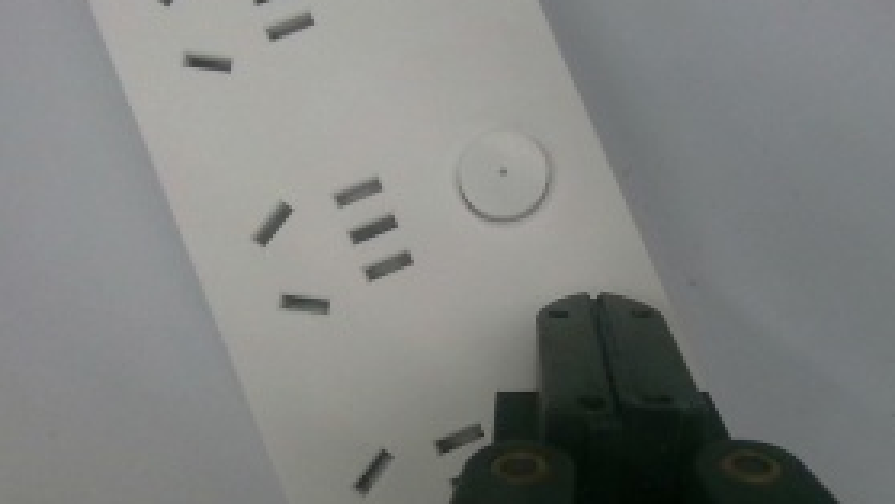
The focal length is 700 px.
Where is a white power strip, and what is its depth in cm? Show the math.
Position in the image: (380, 162)
Endpoints: (192, 259), (580, 105)
Apparent span = √((580 - 192)² + (259 - 105)²) = 417 px
Physical span ≈ 6.5 cm
Depth = focal length × physical span / apparent span = 700 × 6.5 / 417 = 10.9 cm
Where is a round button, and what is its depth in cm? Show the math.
Position in the image: (502, 162)
Endpoints: (460, 176), (546, 176)
Apparent span = 546 - 460 = 86 px
Physical span ≈ 1.3 cm
Depth = focal length × physical span / apparent span = 700 × 1.3 / 86 = 10.6 cm
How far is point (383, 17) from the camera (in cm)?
11.0
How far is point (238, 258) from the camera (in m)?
0.108
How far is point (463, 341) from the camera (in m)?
0.107
